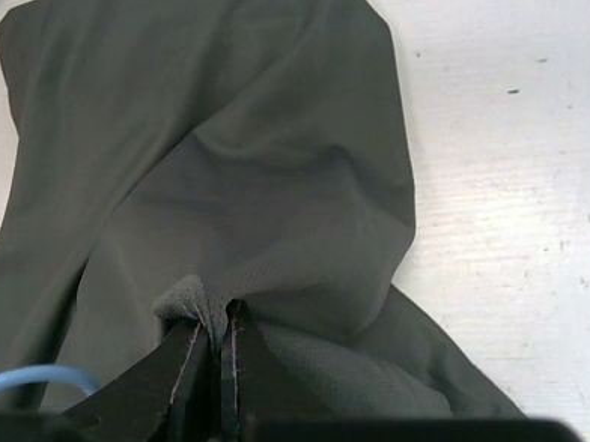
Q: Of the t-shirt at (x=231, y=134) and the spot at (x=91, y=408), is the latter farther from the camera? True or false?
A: False
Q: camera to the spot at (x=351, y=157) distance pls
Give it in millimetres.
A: 275 millimetres
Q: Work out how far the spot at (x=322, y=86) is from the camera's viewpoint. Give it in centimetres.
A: 28.0 centimetres
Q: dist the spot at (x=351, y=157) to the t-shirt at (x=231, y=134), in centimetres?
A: 5.6 centimetres
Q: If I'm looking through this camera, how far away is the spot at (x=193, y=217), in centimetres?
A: 25.6 centimetres
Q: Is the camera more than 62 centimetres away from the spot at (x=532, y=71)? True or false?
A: False
